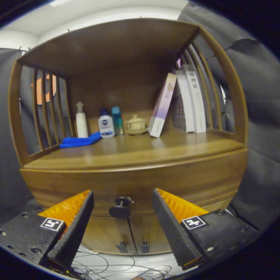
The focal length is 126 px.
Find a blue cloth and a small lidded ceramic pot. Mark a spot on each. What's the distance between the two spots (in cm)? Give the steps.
Blue cloth: pixel (79, 141), depth ≈ 46.0 cm
Small lidded ceramic pot: pixel (136, 124), depth ≈ 50.6 cm
Offset across the image ≈ 23.2 cm
Depth offset = 50.6 - 46.0 = 4.6 cm
Straight-line distance = sqrt(offset across the image^2 + depth offset^2) = sqrt(23.2^2 + 4.6^2) = 23.7 cm
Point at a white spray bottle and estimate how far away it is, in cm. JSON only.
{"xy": [81, 120], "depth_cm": 54.5}
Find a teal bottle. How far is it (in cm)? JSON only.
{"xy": [117, 120], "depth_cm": 55.8}
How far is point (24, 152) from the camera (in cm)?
27.0
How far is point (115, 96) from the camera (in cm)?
55.1
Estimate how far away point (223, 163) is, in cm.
17.7
